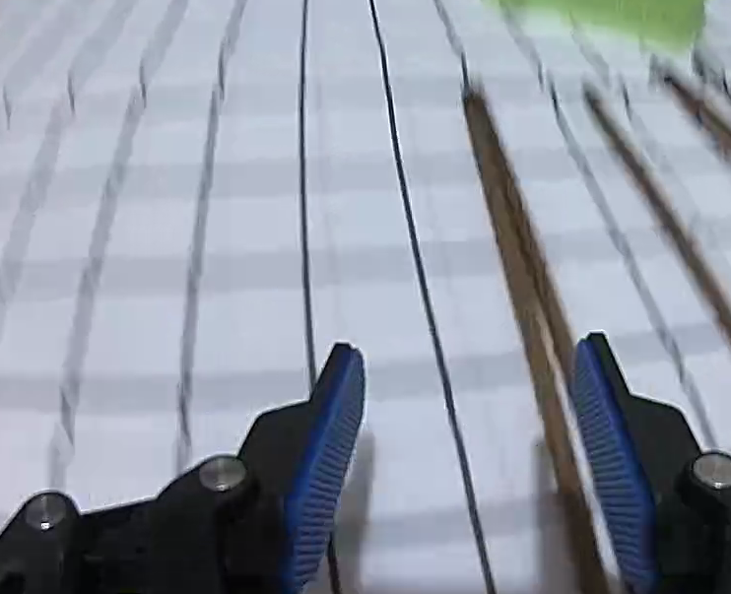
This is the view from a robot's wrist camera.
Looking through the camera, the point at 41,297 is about 0.200 metres away.
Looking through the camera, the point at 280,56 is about 0.287 metres away.
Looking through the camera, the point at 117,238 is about 0.217 metres away.
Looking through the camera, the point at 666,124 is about 0.264 metres away.
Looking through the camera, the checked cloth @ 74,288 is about 0.203 metres away.
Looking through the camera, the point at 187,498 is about 0.079 metres away.
